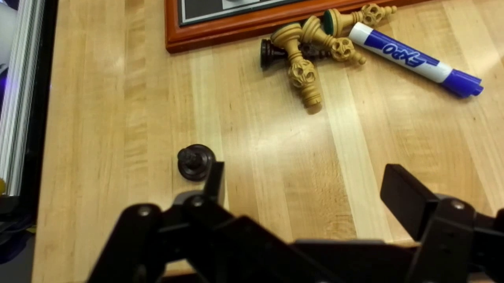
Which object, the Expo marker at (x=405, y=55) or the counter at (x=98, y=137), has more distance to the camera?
counter
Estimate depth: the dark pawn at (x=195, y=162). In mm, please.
262
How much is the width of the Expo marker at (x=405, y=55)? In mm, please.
17
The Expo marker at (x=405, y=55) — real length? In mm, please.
122
